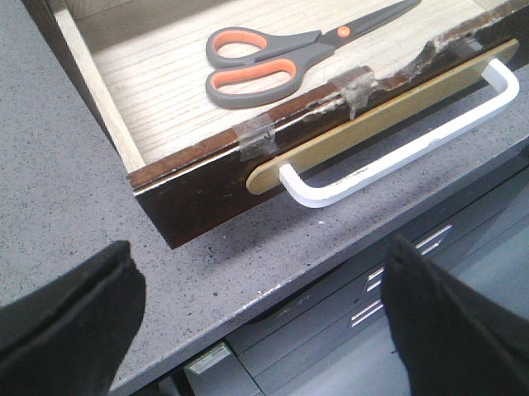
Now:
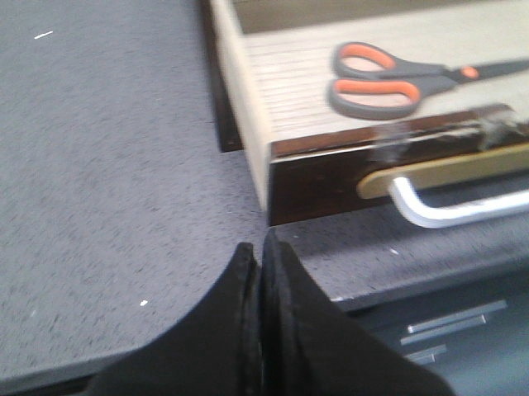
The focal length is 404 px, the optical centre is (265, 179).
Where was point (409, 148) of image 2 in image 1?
[276, 138]
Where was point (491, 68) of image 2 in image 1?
[363, 24]
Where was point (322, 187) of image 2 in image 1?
[208, 198]
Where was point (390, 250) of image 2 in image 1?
[317, 222]
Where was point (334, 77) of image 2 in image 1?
[212, 71]
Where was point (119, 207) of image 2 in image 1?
[34, 260]
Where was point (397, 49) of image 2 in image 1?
[269, 24]
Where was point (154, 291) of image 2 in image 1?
hidden
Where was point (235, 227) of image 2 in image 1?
[160, 246]
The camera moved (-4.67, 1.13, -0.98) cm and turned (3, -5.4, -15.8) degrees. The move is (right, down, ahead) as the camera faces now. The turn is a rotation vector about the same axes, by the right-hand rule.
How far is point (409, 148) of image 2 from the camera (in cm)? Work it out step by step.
Match in image 1: (276, 138)
Lens distortion: small
Without the rotation = (276, 138) rotated by (-3, 5.4, 15.8) degrees = (322, 169)
Disparity in x = 322 - 409 = -87 px
Pixels from centre = 322 - 265 = 57 px
Depth = (focal length * move right - pixels from centre * move ahead) / disparity = (404 * (-4.67) - 57 * (-0.98)) / (-87) = (-1886.68 - (-55.86)) / (-87) = -1830.82 / (-87) = 21.0 cm
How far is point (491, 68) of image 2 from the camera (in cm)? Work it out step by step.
Match in image 1: (363, 24)
Lens distortion: small
Without the rotation = (363, 24) rotated by (-3, 5.4, 15.8) degrees = (439, 81)
Disparity in x = 439 - 491 = -52 px
Pixels from centre = 439 - 265 = 174 px
Depth = (focal length * move right - pixels from centre * move ahead) / disparity = (404 * (-4.67) - 174 * (-0.98)) / (-52) = (-1886.68 - (-170.52)) / (-52) = -1716.16 / (-52) = 33.0 cm
